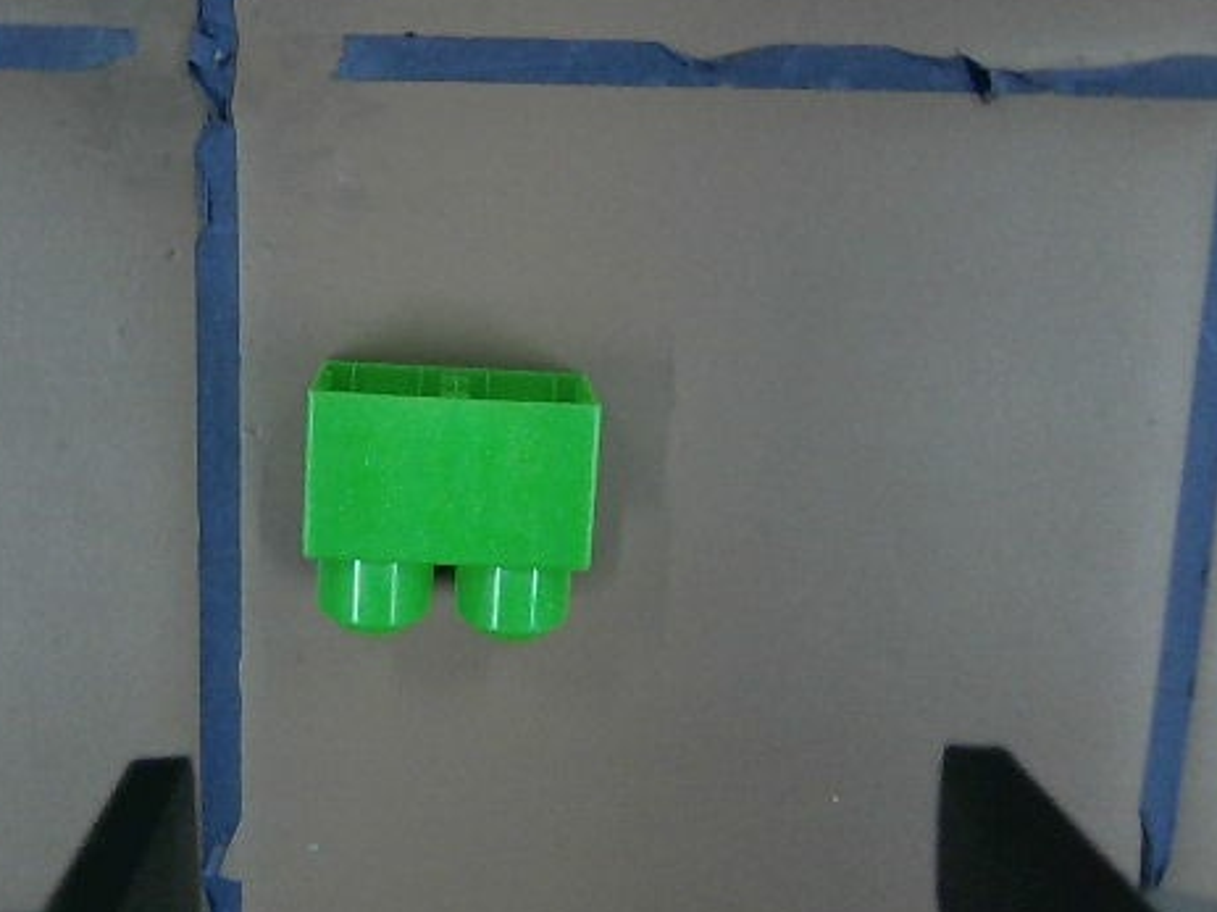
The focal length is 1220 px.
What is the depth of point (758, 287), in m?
0.288
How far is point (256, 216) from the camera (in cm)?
28.3
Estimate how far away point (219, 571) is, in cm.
29.8
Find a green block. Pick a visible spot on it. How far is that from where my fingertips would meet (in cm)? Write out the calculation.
Where the fingertips would meet: pixel (560, 779), depth: about 16.0 cm
Green block: pixel (440, 463), depth: about 26.0 cm
Ahead = object depth - fingertip depth = 26.0 - 16.0 = 10.0 cm
Right of the fingertips: about -1.8 cm
Down from the fingertips: about -3.1 cm
Total distance = sqrt(ahead^2 + right^2 + down^2) = sqrt(10.0^2 + (-1.8)^2 + (-3.1)^2) = 10.6 cm
